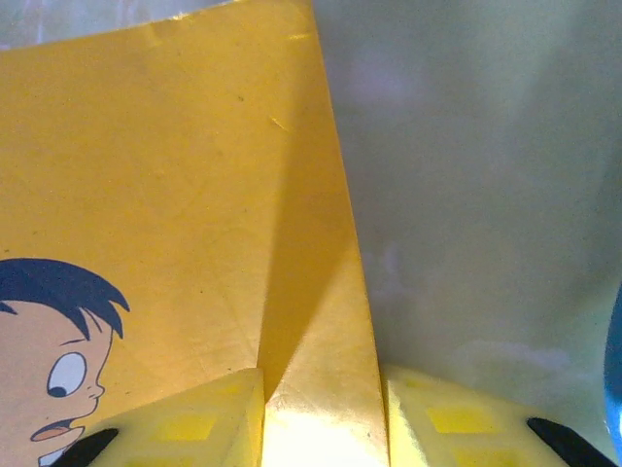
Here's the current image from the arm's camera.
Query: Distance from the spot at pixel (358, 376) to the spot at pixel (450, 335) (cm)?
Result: They're about 2 centimetres apart.
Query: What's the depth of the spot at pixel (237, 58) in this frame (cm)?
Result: 8 centimetres from the camera.
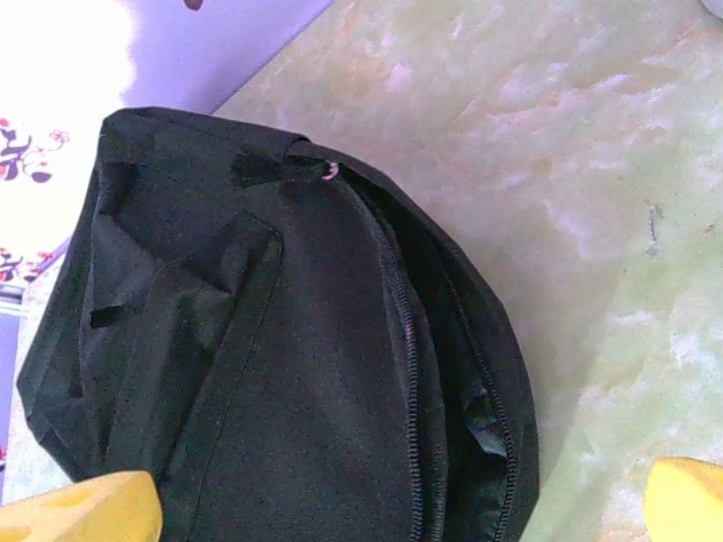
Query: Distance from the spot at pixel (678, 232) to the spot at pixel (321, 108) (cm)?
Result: They're about 28 centimetres apart.
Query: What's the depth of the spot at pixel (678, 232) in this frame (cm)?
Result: 23 centimetres from the camera.
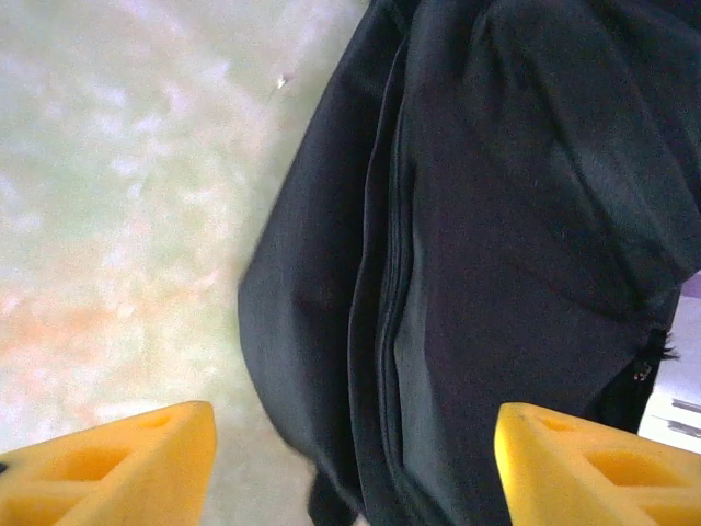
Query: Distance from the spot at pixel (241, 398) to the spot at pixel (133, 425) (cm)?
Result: They're about 11 centimetres apart.
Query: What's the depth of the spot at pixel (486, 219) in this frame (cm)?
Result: 20 centimetres from the camera.
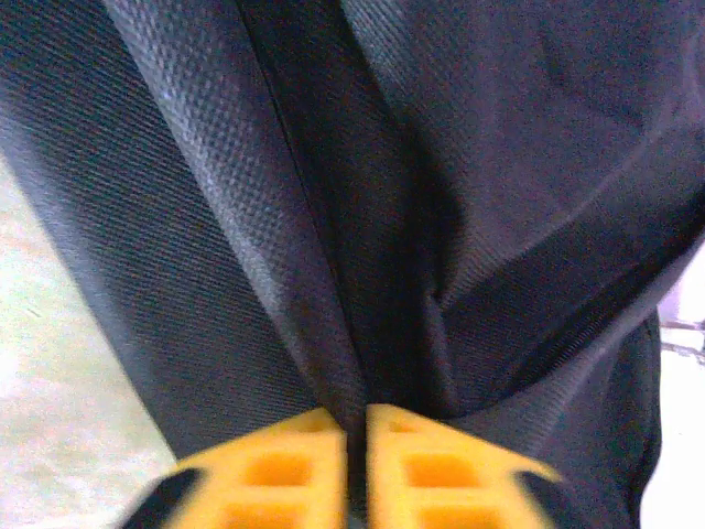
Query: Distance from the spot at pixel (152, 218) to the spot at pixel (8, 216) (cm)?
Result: They're about 5 centimetres apart.
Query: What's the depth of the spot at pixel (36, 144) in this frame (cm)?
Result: 8 centimetres from the camera.
